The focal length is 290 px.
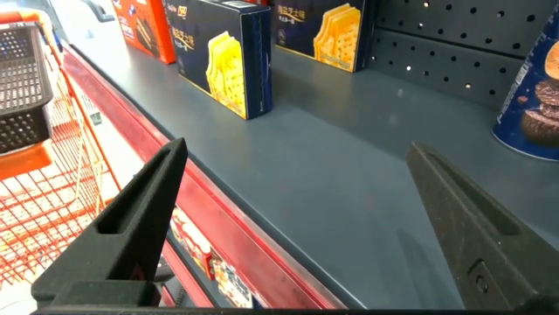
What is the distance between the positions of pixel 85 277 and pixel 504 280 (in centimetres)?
9.7

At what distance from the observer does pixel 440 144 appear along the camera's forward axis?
0.27 metres

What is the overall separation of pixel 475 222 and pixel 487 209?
0.033 ft

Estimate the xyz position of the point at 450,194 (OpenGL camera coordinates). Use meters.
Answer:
(0.054, -0.012, -0.091)

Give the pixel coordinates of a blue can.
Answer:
(533, 105)

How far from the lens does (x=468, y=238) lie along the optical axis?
3.21 inches

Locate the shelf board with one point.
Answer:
(349, 201)

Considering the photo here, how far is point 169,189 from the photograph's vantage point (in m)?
0.10

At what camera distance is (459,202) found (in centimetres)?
8.6

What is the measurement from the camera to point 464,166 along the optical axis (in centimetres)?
25.0

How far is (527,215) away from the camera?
0.20 metres

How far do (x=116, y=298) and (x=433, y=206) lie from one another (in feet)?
0.32

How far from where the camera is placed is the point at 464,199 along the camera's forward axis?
0.285 feet

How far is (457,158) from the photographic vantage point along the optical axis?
259 mm

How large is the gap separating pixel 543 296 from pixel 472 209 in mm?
25

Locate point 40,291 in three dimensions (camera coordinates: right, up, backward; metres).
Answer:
(-0.051, -0.029, -0.060)
